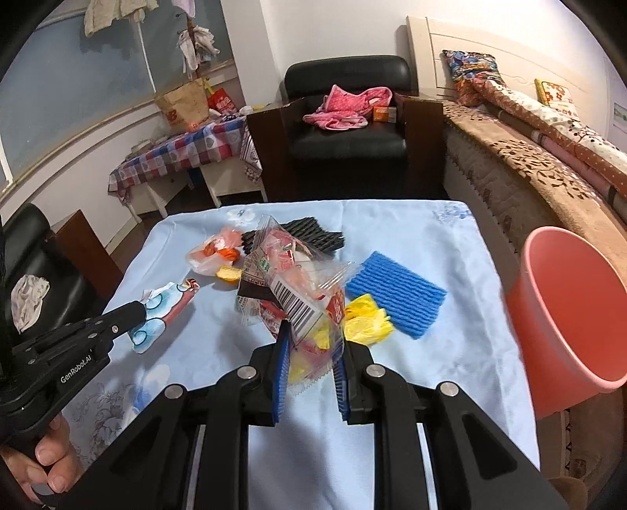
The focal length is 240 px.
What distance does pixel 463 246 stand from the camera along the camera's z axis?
236 millimetres

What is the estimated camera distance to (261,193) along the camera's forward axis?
1.43m

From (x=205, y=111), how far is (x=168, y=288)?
1.73m

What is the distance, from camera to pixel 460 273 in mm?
215

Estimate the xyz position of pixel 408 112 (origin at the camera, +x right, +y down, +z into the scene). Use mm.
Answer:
(410, -650, 815)

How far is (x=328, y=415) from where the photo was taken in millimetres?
154

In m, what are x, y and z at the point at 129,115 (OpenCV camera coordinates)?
(-1.530, -1.263, 1.291)

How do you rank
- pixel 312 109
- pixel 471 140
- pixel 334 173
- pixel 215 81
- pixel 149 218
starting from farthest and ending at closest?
pixel 149 218
pixel 215 81
pixel 312 109
pixel 334 173
pixel 471 140

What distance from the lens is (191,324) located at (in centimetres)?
23.5

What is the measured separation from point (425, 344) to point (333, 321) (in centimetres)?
12.9

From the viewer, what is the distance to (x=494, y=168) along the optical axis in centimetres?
52.2

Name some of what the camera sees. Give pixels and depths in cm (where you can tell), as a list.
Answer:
- barcode (296, 308): 10.0 cm
- black armchair (349, 134): 100.6 cm
- blue foam sleeve (396, 291): 21.1 cm
- yellow wrapper (366, 317): 17.8 cm
- pink bin (572, 314)

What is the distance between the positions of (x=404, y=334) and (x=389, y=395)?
0.455 ft

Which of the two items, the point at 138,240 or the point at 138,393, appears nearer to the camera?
the point at 138,393

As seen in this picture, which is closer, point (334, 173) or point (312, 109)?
point (334, 173)

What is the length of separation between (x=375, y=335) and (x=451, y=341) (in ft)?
0.25

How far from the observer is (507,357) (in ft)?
0.46

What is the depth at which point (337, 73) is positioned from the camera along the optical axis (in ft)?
3.70
